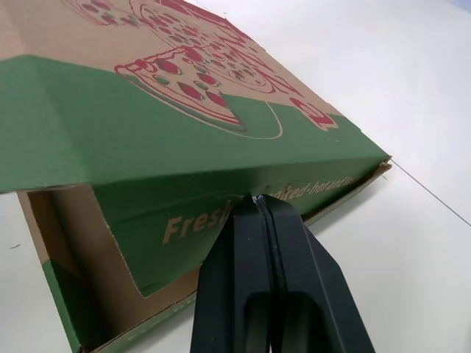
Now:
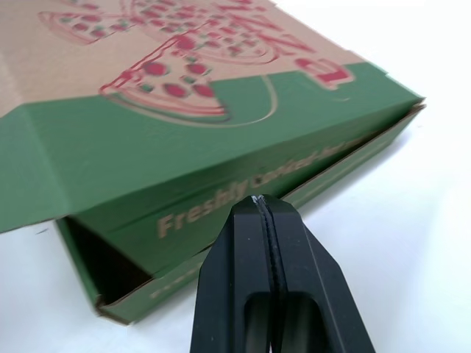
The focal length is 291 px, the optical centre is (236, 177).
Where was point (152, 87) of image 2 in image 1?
moved
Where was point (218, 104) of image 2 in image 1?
moved
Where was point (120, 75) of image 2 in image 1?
moved
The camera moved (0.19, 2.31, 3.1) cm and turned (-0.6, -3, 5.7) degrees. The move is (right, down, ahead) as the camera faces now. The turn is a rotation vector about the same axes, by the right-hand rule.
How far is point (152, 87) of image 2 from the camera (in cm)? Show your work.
Same point in image 1: it moved, so can't triangulate
Depth by eye: about 10.4 cm
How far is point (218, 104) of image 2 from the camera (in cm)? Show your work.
Same point in image 1: it moved, so can't triangulate
Depth by eye: about 10.9 cm
